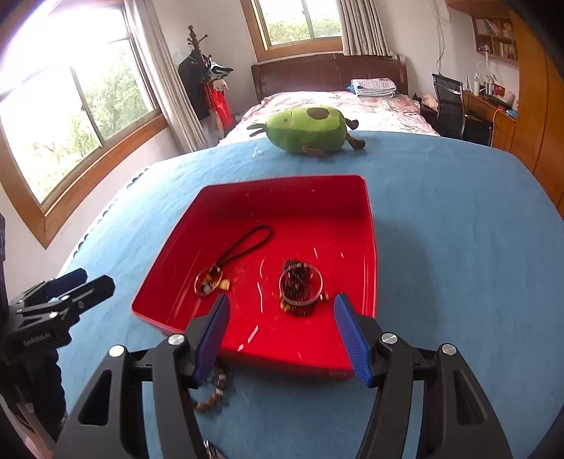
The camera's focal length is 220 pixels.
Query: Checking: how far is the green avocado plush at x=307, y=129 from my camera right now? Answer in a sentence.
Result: Seen from the camera, the green avocado plush at x=307, y=129 lies at a depth of 40.8 cm.
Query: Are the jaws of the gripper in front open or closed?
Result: Open
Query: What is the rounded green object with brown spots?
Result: It is a plush toy.
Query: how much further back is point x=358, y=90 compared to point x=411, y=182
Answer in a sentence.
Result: Subtracting the depth of point x=411, y=182 from that of point x=358, y=90 gives 130.1 cm.
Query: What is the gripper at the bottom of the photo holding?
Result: Nothing
